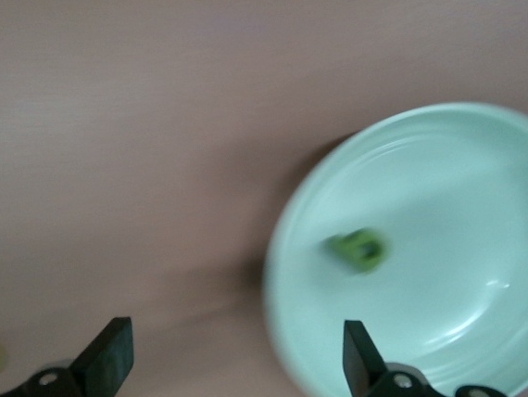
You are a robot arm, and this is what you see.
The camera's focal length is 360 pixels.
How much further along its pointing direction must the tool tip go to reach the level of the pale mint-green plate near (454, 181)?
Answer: 0.061 m
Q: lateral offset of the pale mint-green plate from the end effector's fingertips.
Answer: 0.127 m right
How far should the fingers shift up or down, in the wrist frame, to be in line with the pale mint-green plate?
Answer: 0.063 m up
